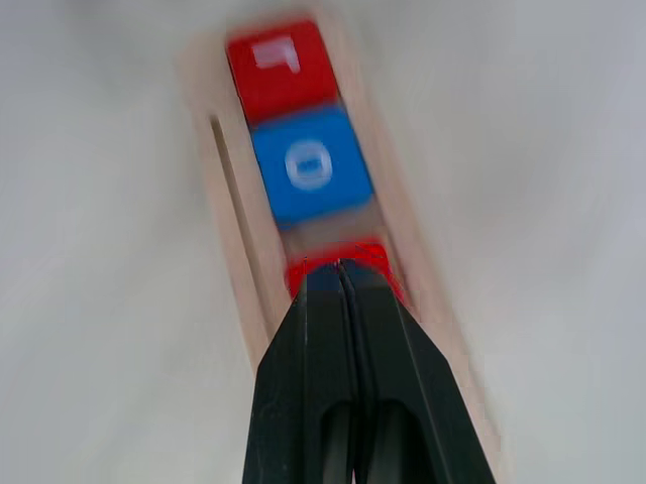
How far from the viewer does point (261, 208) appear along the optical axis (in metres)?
0.131

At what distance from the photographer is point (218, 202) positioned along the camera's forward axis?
13.4 centimetres

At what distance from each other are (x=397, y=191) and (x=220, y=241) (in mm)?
62

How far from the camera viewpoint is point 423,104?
14.2cm

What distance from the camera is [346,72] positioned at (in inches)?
5.57

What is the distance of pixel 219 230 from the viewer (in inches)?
5.21

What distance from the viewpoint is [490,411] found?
122mm

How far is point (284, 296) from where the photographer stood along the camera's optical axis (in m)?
0.125

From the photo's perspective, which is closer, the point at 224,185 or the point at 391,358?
the point at 391,358

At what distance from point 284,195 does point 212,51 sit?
0.206ft

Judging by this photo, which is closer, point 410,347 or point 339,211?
point 410,347

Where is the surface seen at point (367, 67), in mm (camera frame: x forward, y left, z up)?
(146, -18, 64)

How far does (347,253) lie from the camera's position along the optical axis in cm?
12.8

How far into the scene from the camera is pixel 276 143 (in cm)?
13.3

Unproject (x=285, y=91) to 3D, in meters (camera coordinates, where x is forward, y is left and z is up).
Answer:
(0.136, 0.011, 0.052)

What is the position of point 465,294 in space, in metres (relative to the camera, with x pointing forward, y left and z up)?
(0.129, -0.048, -0.017)

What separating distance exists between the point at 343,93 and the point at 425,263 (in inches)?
2.57

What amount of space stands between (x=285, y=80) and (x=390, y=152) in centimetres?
4.4

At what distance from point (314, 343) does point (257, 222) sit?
0.072m

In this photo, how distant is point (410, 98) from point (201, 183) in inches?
3.17
